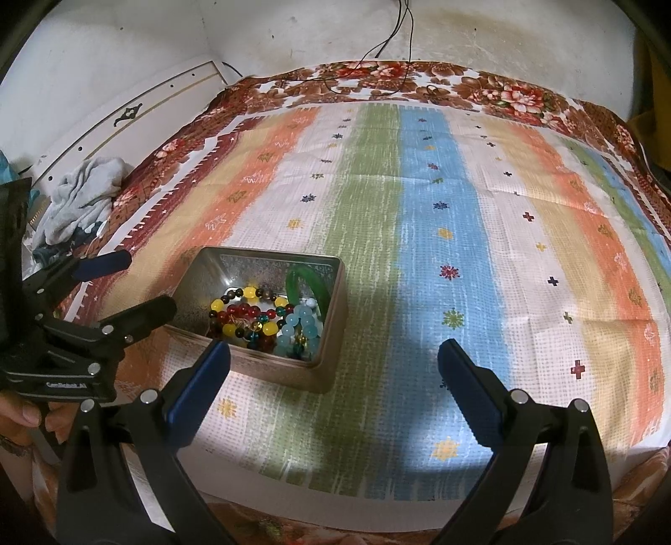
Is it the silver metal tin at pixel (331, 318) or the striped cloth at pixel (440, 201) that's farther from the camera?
striped cloth
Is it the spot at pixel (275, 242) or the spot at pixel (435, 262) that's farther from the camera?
spot at pixel (275, 242)
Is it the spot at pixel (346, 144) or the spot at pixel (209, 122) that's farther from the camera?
spot at pixel (209, 122)
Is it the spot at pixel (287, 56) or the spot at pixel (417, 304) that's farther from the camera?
spot at pixel (287, 56)
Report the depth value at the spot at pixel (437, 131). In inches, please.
19.2
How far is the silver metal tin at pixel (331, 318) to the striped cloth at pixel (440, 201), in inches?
10.3
